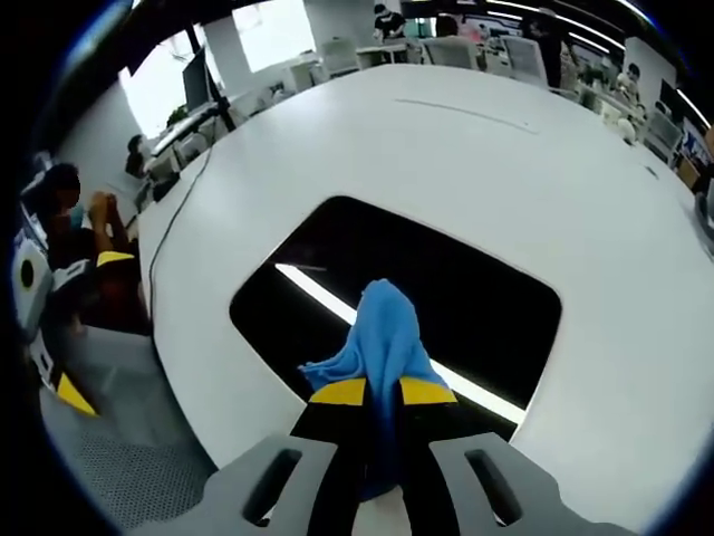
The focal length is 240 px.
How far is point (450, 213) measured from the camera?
189mm

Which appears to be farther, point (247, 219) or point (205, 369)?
point (247, 219)

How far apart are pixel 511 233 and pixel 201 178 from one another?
1.720ft

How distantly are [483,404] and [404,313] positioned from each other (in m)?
0.07

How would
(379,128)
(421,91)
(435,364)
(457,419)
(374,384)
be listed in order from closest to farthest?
1. (457,419)
2. (374,384)
3. (435,364)
4. (379,128)
5. (421,91)

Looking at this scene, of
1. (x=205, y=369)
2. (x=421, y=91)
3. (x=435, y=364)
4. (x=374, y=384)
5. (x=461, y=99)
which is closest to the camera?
(x=374, y=384)

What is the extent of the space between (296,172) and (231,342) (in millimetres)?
216

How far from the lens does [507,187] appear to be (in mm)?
201

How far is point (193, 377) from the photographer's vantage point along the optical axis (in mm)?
141

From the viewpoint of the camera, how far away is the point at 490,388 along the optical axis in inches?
4.33

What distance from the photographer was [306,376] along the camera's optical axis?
130 millimetres

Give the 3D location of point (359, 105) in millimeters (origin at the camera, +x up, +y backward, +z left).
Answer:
(350, -399, 23)

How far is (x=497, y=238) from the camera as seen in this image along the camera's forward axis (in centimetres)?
16.8

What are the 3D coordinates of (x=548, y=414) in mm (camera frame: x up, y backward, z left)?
(-86, -94, -109)

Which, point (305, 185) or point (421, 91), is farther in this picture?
point (421, 91)

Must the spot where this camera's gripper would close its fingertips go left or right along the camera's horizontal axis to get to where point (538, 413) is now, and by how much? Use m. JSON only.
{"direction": "right", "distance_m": 0.090}

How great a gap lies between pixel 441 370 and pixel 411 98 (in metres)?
0.50

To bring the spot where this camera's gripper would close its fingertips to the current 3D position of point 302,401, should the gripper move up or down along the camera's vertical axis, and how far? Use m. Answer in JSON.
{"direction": "down", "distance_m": 0.024}

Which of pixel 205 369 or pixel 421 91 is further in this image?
pixel 421 91

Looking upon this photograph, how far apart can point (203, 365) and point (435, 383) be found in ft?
0.58

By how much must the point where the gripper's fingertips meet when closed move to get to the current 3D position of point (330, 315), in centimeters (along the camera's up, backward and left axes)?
(2.8, -2.4, 3.8)

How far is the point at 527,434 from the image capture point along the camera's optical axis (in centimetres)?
9.1

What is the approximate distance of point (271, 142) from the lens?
1.189ft

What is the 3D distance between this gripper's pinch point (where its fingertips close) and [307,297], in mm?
77

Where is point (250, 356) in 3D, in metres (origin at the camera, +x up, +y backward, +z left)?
(-0.060, -0.147, 0.087)

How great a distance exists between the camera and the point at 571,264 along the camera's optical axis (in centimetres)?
14.3

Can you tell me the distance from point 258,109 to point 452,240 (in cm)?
484.4
